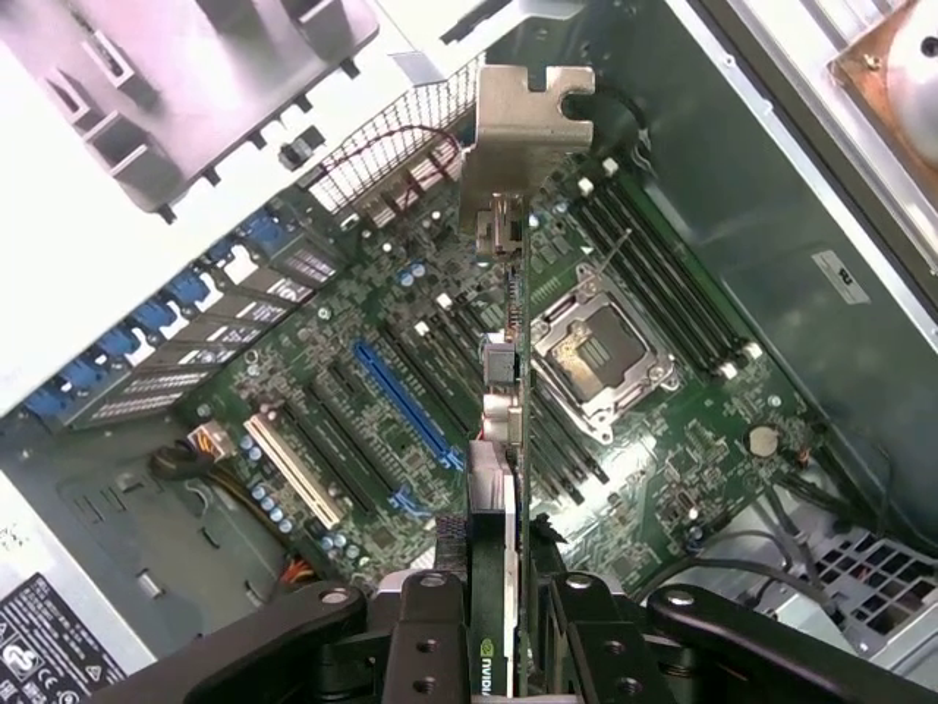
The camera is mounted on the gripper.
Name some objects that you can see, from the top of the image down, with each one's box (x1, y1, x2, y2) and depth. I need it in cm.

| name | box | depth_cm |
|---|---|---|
| grey plastic panel | [0, 0, 378, 211] | 38.9 |
| grey plastic panel | [551, 0, 938, 544] | 28.0 |
| green motherboard | [180, 160, 809, 590] | 37.3 |
| black RAM slot | [604, 182, 742, 352] | 37.2 |
| black RAM slot | [591, 198, 727, 365] | 37.3 |
| black RAM slot | [573, 204, 711, 373] | 37.1 |
| metal CPU socket | [532, 265, 676, 444] | 37.2 |
| black RAM slot | [437, 315, 482, 383] | 37.0 |
| black RAM slot | [380, 326, 470, 434] | 36.8 |
| blue PCIe slot | [353, 340, 463, 471] | 36.8 |
| black RAM slot | [303, 383, 399, 494] | 36.8 |
| black RAM slot | [532, 389, 610, 484] | 37.2 |
| black RAM slot | [280, 402, 375, 513] | 36.4 |
| white PCI slot | [243, 414, 343, 529] | 36.2 |
| grey plastic panel | [0, 418, 283, 657] | 27.7 |
| black RAM slot | [532, 449, 585, 505] | 37.2 |
| black cable | [765, 485, 824, 591] | 39.0 |
| black cable | [633, 556, 831, 610] | 31.1 |

